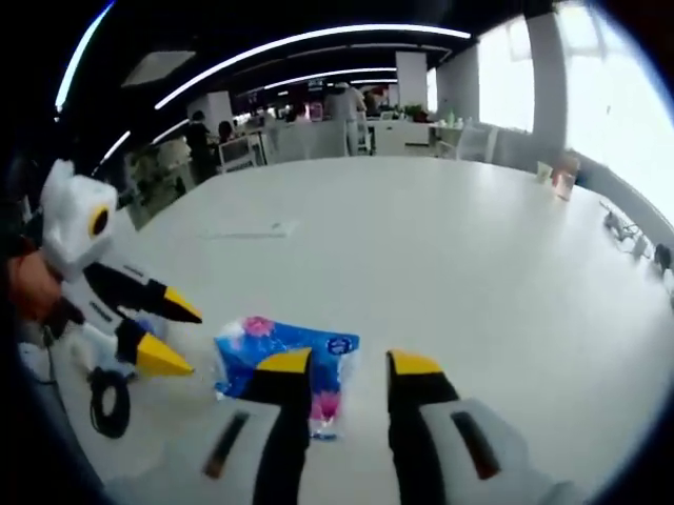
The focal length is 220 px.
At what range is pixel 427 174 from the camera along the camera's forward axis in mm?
618

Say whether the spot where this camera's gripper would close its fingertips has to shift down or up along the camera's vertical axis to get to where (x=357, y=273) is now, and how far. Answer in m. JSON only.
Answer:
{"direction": "up", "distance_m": 0.032}

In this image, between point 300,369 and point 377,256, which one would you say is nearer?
point 300,369

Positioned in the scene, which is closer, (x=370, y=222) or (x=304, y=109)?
(x=370, y=222)

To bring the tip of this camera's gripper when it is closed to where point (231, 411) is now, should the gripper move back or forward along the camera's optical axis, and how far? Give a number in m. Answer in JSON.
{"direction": "back", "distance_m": 0.076}

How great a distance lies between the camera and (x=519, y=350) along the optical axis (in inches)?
6.59

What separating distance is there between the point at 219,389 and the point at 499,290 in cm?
34.5

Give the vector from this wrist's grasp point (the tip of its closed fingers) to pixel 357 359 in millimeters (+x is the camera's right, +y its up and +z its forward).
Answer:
(-1, -46, 70)

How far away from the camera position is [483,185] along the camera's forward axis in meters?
0.532

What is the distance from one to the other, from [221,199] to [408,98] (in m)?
5.328

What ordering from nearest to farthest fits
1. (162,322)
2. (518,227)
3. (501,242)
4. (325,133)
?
(162,322) → (501,242) → (518,227) → (325,133)

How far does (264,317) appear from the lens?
24.7 cm

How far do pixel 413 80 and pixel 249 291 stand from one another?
5744 millimetres

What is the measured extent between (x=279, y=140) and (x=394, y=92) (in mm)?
4821

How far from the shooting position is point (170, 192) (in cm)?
350.6

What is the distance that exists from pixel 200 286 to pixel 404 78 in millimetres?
5718

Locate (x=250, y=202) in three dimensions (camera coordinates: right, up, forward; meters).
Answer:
(-0.269, 0.148, 0.561)

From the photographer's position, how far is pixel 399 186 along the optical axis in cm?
53.6

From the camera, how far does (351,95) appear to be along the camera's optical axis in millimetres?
2020

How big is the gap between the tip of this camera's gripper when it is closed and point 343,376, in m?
0.056

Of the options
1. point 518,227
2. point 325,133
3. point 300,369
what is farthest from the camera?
point 325,133

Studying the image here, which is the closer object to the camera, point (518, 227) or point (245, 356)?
point (245, 356)

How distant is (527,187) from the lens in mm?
534

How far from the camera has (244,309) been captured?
0.845ft

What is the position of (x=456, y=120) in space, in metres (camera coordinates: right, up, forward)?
(1.649, 2.035, 2.554)

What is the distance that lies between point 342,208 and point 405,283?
0.796 feet

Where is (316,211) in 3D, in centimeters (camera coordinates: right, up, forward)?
(-6.4, 9.2, 45.7)
